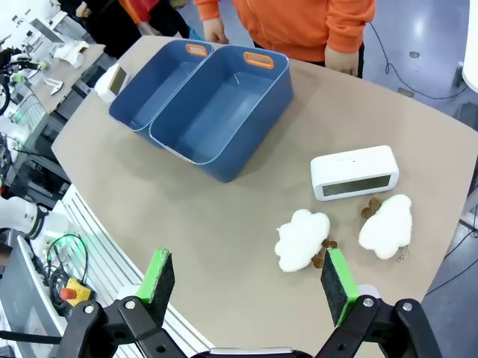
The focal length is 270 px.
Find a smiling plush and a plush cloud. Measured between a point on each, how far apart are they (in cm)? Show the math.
Smiling plush: pixel (302, 235), depth ≈ 39.9 cm
Plush cloud: pixel (385, 233), depth ≈ 35.1 cm
Difference across the image ≈ 11.7 cm
Depth difference = 39.9 - 35.1 = 4.8 cm
Total distance = √(difference across the image² + depth difference²) = √(11.7² + 4.8²) = 12.6 cm
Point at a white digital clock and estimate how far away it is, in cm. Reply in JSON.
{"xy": [367, 171], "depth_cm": 36.8}
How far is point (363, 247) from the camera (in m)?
0.390
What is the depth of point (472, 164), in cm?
36.1
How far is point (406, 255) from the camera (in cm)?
35.8
